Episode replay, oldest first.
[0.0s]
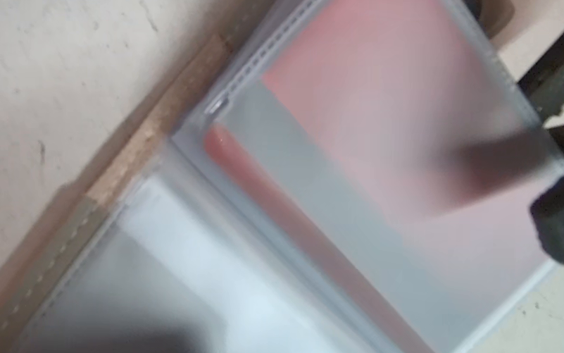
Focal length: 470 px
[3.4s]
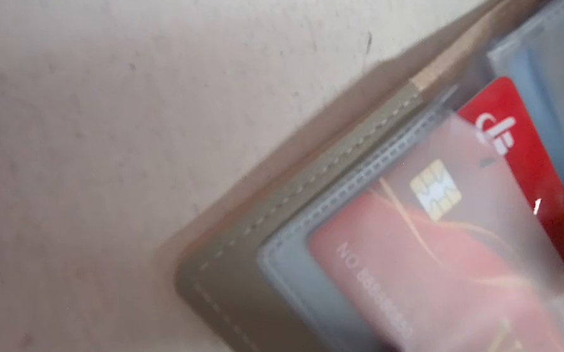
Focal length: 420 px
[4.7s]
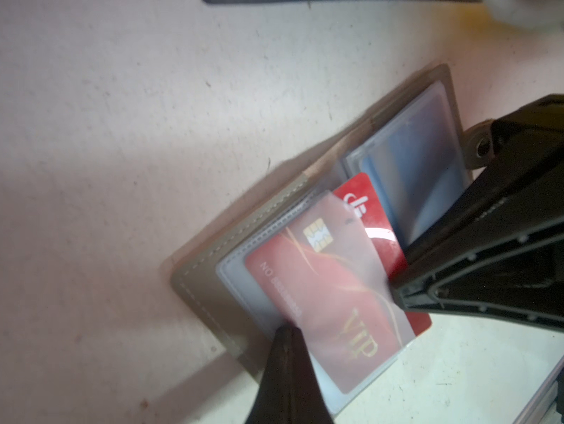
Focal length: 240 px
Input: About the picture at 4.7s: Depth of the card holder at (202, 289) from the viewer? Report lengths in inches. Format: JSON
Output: {"estimate_in": 3.3}
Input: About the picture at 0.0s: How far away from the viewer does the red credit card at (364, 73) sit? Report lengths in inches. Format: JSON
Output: {"estimate_in": 4.2}
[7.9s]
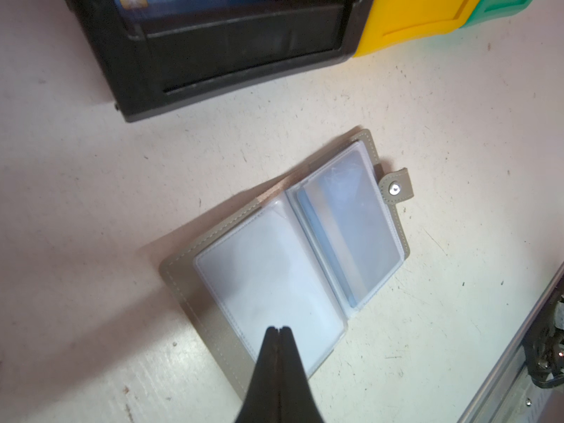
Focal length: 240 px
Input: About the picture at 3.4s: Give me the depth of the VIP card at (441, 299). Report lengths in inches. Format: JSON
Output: {"estimate_in": 3.7}
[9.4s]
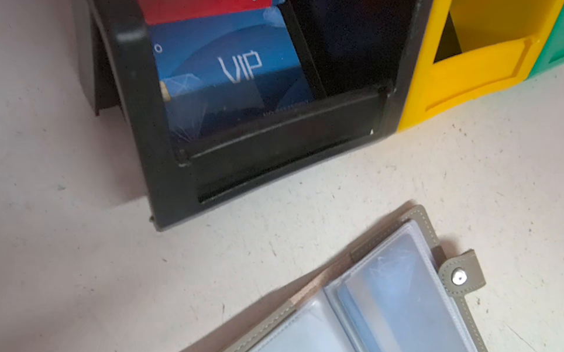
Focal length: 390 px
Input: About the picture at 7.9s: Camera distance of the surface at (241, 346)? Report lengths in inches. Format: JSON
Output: {"estimate_in": 5.3}
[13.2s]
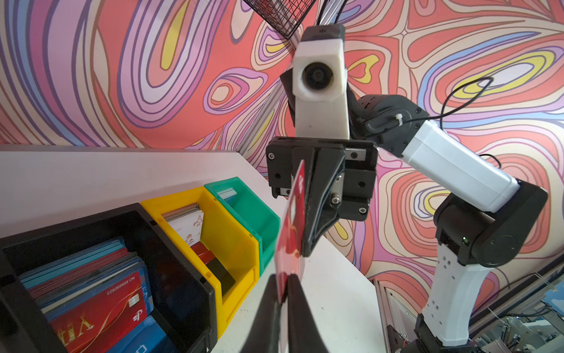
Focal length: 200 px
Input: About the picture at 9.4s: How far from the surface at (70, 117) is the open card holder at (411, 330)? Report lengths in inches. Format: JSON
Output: {"estimate_in": 7.0}
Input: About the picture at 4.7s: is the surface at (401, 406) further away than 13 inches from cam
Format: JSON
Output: {"estimate": false}
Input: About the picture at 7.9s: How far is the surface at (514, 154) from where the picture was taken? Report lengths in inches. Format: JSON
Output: {"estimate_in": 11.5}
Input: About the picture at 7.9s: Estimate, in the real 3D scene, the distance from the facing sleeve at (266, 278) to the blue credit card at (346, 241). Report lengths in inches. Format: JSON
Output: {"estimate_in": 2.2}
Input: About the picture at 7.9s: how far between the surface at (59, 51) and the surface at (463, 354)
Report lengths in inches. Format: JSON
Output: {"estimate_in": 14.8}
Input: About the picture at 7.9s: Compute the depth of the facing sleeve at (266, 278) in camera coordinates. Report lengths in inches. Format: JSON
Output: {"estimate_in": 5.3}
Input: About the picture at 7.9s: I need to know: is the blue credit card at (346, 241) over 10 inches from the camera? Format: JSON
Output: {"estimate": false}
